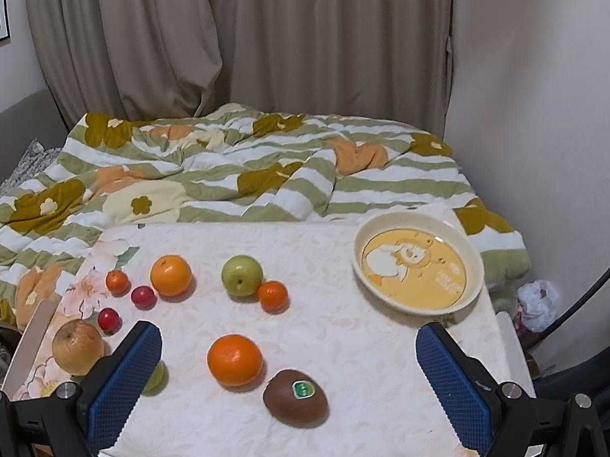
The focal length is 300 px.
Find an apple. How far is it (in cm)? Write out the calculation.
Location: (241, 276)
Endpoints: (221, 275), (263, 275)
Size in the image = 263 - 221 = 42 px
Actual size ≈ 5.3 cm
Distance from the camera = focal length × actual size / size in the image = 300 × 5.3 / 42 = 37.9 cm
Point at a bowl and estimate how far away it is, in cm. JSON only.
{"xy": [419, 264], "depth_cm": 41.8}
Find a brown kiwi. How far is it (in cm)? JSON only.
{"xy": [295, 400], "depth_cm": 25.6}
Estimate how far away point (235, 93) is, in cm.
138.9
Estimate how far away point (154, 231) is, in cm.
50.1
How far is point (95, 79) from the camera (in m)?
1.220
